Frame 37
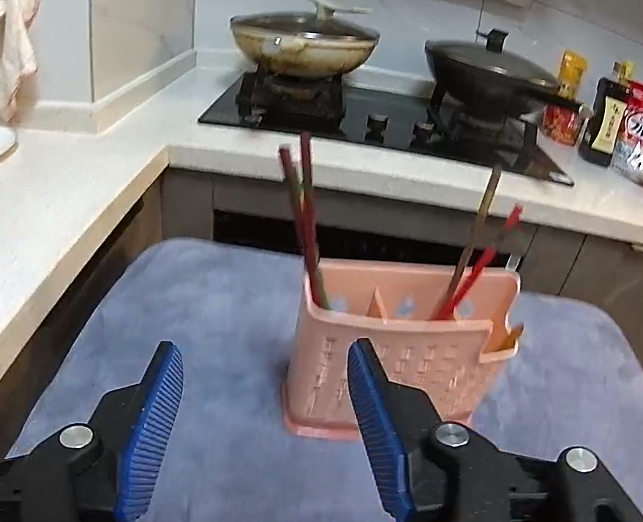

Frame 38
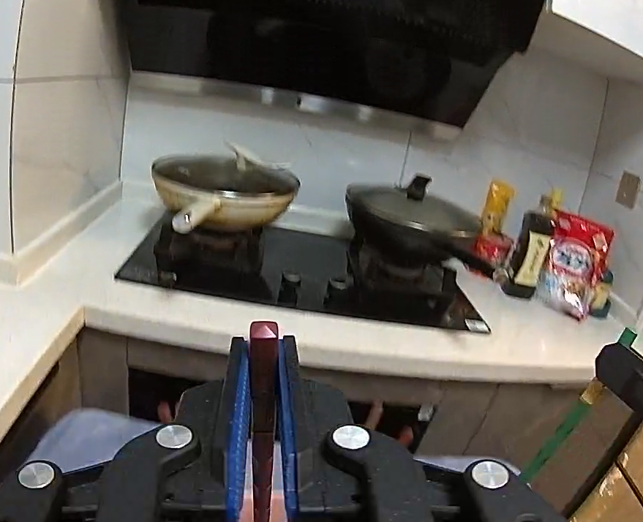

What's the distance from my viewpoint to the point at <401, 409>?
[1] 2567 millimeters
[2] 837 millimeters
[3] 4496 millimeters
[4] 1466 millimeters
2
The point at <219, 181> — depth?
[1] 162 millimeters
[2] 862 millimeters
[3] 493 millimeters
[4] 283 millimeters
2
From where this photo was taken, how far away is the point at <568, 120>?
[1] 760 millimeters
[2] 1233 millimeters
2
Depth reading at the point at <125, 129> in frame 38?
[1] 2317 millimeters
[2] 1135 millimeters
2
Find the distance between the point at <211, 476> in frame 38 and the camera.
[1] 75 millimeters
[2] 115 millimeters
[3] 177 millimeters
1
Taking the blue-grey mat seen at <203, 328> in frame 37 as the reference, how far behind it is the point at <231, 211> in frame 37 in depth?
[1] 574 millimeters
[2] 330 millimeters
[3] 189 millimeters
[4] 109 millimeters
2
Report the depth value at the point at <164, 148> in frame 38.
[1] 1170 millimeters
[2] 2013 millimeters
1
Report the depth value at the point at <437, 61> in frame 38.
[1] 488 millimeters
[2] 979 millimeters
2
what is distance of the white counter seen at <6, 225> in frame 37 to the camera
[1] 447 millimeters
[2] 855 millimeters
1
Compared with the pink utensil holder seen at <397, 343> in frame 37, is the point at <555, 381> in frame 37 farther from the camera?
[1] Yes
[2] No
1
